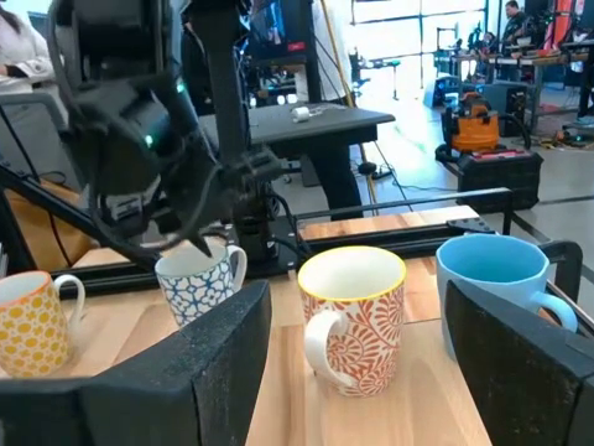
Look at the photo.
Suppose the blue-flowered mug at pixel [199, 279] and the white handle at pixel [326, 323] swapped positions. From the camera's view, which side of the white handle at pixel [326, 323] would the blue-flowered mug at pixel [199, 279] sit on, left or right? right
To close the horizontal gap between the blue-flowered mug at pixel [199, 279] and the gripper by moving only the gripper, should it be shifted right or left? left
